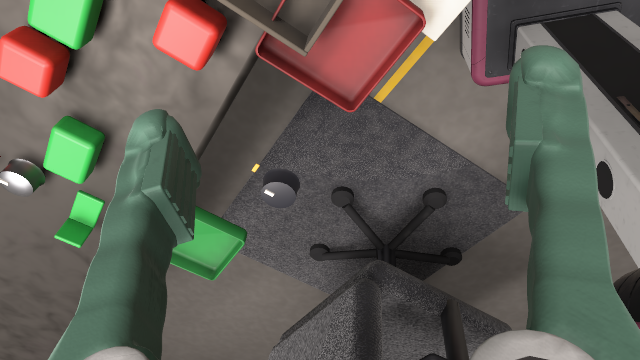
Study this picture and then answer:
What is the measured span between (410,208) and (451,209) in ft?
0.522

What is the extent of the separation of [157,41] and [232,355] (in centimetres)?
250.9

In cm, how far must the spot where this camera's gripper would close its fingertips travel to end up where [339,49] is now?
37.9

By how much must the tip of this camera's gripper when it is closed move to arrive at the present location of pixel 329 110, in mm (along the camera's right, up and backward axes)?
(26, 214, -1265)

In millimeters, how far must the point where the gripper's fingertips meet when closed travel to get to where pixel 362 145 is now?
1357

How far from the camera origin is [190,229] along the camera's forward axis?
0.389ft

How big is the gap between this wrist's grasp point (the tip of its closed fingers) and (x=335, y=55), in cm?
38.2

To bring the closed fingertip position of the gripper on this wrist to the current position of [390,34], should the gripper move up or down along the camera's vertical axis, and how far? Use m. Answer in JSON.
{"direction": "up", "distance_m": 0.146}

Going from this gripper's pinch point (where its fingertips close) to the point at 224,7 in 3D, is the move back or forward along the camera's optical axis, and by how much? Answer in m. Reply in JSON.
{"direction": "forward", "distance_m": 0.340}

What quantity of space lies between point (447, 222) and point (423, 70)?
0.677 metres

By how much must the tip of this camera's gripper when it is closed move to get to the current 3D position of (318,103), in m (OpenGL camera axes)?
(-0.011, 0.235, -1.252)

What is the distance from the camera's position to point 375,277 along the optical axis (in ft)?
3.810

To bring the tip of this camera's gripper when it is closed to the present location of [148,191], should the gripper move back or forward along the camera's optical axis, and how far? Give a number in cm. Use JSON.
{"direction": "back", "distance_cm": 2.7}

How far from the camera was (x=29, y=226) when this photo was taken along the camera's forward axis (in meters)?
0.760

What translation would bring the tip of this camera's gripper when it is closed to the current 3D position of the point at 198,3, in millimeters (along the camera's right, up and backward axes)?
(-139, 174, -322)

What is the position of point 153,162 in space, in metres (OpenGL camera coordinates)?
(-0.047, 0.005, -0.117)

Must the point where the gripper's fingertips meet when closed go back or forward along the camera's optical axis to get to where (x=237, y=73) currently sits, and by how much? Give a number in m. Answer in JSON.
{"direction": "forward", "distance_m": 0.392}

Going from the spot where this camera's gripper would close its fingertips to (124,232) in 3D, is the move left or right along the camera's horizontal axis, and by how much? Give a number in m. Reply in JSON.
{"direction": "left", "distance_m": 0.052}

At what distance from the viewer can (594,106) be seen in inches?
25.80

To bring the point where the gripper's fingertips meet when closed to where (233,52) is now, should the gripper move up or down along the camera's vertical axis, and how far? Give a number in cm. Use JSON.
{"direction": "up", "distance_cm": 13.6}
